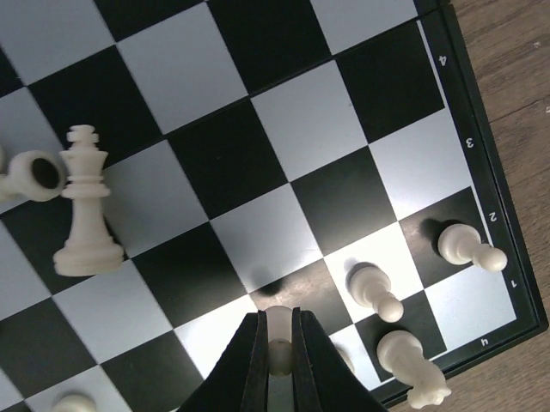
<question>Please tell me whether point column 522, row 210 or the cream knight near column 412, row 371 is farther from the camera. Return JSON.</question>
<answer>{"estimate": "point column 522, row 210"}</answer>
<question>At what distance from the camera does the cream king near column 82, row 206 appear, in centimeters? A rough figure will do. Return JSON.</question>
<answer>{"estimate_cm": 10}</answer>
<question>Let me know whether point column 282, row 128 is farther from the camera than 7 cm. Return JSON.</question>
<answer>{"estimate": true}</answer>
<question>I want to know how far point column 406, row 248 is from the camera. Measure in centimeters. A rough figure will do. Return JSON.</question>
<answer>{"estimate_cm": 13}</answer>
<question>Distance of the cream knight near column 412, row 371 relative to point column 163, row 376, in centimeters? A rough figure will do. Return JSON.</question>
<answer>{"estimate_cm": 9}</answer>
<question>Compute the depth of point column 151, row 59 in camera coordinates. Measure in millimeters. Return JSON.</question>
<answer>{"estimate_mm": 108}</answer>
